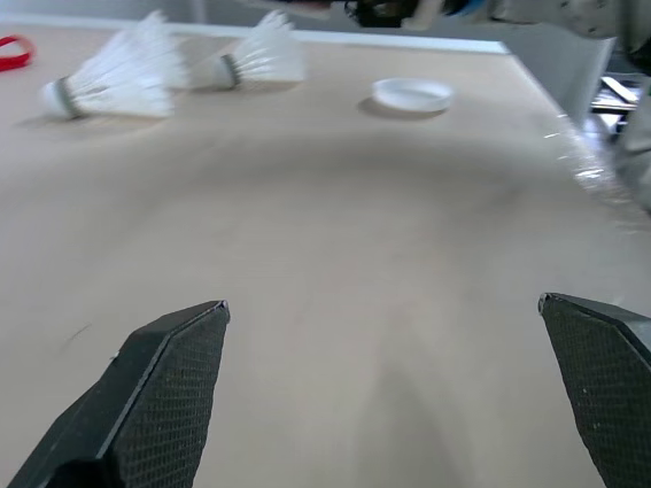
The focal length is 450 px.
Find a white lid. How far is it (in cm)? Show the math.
Position in the image: (408, 94)
Edges: (374, 90), (451, 99)
Size in pixels = √((451 − 374)² + (99 − 90)²) = 78 px
Actual size ≈ 6.8 cm
Depth = focal length × actual size / size in pixels = 450 × 6.8 / 78 = 39.2 cm
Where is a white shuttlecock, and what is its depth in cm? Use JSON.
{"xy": [268, 56], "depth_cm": 40.7}
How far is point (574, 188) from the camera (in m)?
0.25
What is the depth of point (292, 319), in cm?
15.9
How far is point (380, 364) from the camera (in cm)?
14.3
